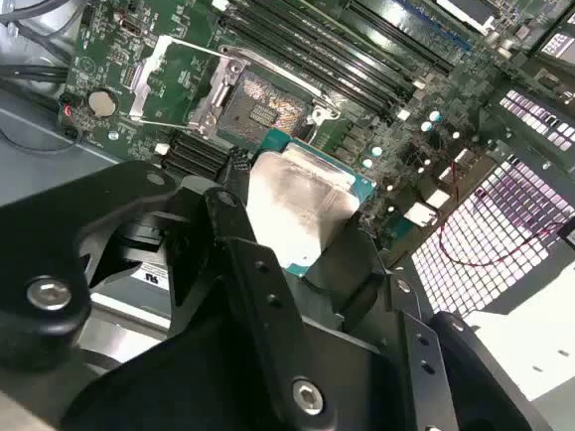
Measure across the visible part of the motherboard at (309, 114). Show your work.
Real size: about 31.5 cm
Endpoints: (61, 114), (479, 114)
Size in the image = 479 - 61 = 418 px
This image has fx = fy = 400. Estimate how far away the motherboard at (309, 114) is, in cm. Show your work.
Depth = focal length * real size / size in the image = 400 * 31.5 / 418 = 30.1 cm
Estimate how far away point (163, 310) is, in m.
0.24
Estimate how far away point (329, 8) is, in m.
0.26
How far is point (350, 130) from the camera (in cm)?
30.8
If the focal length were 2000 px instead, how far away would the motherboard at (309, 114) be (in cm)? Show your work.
Depth = focal length * real size / size in the image = 2000 * 31.5 / 418 = 150.7 cm
